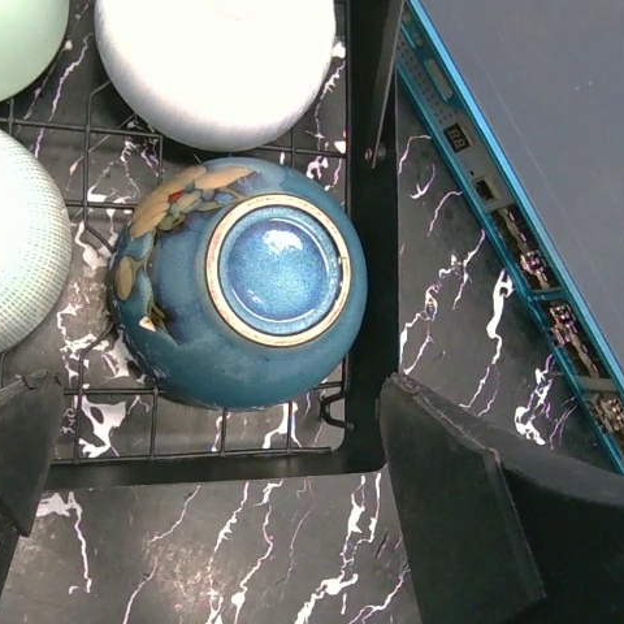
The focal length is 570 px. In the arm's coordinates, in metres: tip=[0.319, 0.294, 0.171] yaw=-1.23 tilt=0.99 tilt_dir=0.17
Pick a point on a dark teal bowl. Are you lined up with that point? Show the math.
Dark teal bowl: pixel (239, 278)
Spot straight below the gripper: (172, 379)
Error right in the image ~ 0.022 m
Error up in the image ~ 0.039 m
Image right, in the arm's axes = (cos(yaw), sin(yaw)) = (cos(-1.23), sin(-1.23)) = (0.334, -0.942)
Image up, in the arm's axes = (-sin(yaw), cos(yaw)) = (0.942, 0.334)
Move = error right * image right + error up * image up = 0.022 * (0.334, -0.942) + 0.039 * (0.942, 0.334) = (0.044, -0.008) m
Goal = tip + move = (0.319, 0.294) + (0.044, -0.008) = (0.363, 0.286) m
Distance to move = sqrt(0.044**2 + (-0.008)**2) = 0.045 m
Lined up (within 0.02 m)? 0.045 >= 0.02, so no
